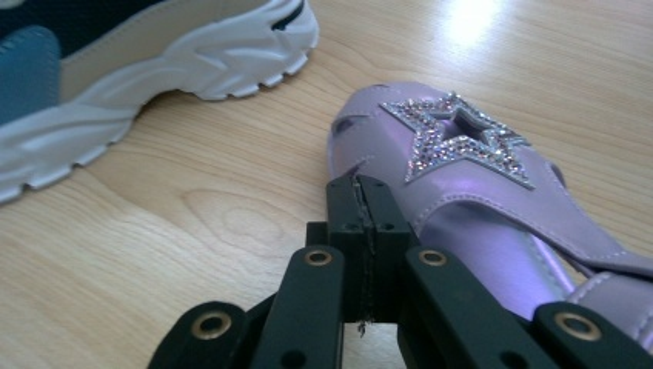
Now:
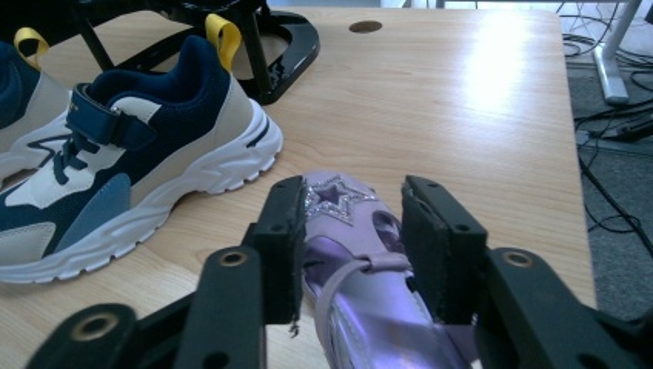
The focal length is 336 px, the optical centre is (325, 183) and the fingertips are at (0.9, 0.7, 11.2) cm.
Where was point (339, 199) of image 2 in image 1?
[485, 135]
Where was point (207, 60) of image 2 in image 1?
out of view
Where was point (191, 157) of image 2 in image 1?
[180, 27]
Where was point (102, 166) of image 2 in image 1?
out of view
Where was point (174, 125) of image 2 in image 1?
out of view
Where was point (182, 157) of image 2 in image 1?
[163, 22]
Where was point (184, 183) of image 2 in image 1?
[161, 73]
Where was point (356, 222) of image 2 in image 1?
[534, 182]
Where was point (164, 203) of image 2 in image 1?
[123, 103]
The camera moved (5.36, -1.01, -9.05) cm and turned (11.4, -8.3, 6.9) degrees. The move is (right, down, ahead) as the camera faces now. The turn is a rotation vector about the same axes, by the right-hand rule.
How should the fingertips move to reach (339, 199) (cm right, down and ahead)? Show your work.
Match in image 1: (485, 135)
Lens distortion: small
Without the rotation = (485, 135) rotated by (-11.4, 8.3, -6.9) degrees = (543, 178)
Disparity in x = 543 − 339 = 204 px
Pixels from centre = 543 − 325 = 218 px
Depth = (focal length × move right − pixels from centre × move ahead) ÷ disparity = (336 × 5.36 − 218 × (-9.05)) ÷ 204 = (1800.96 − (-1972.9)) ÷ 204 = 3773.86 ÷ 204 = 18.5 cm
Right of the camera = (x − centre x) × depth ÷ focal length = (339 − 325) × 18.5 ÷ 336 = 0.8 cm
Down from the camera = (y − centre y) × depth ÷ focal length = (199 − 183) × 18.5 ÷ 336 = 0.9 cm
Offset = (right, down, depth) − fingertips = (0.8, 0.9, 18.5) − (0.9, 0.7, 11.2) = (-0.1, 0.2, 7.3) cm
Between the fingers? no
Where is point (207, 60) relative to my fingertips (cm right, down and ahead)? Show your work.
Match in image 1: out of view, so can't triangulate
Estimated depth ≈ 23.1 cm
Right of the camera = (x − centre x) × depth ÷ focal length = (207 − 325) × 23.1 ÷ 336 = -8.1 cm
Down from the camera = (y − centre y) × depth ÷ focal length = (60 − 183) × 23.1 ÷ 336 = -8.5 cm
Offset = (right, down, depth) − fingertips = (-8.1, -8.5, 23.1) − (0.9, 0.7, 11.2) = (-9.0, -9.2, 11.9) cm
Between the fingers? no
